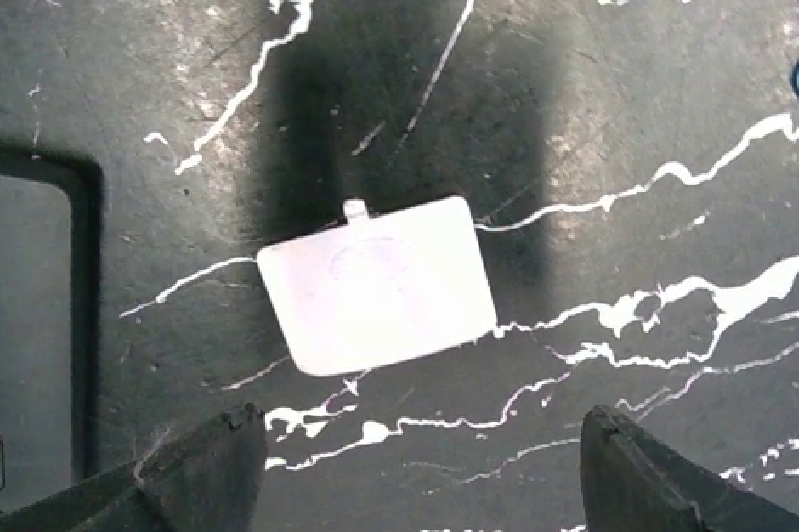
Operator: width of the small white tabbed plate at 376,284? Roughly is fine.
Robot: Around 5 centimetres.
